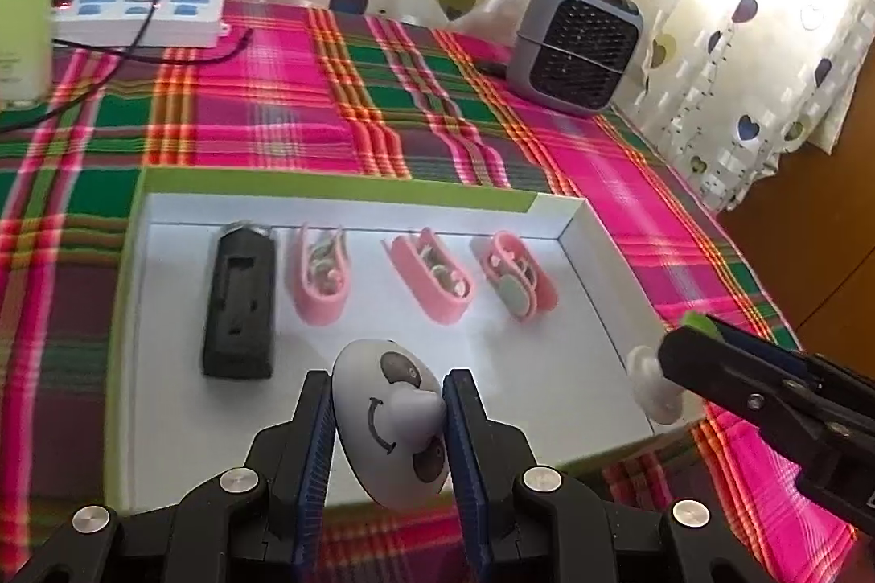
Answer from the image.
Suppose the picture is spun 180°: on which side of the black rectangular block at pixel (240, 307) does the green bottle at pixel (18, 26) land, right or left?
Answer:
Right
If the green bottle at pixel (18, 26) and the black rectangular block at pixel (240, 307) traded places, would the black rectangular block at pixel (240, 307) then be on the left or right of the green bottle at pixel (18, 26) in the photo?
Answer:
Left
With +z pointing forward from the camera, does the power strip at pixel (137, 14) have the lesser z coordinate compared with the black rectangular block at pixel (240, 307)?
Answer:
No
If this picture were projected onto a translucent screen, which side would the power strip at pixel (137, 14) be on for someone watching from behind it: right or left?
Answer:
Right
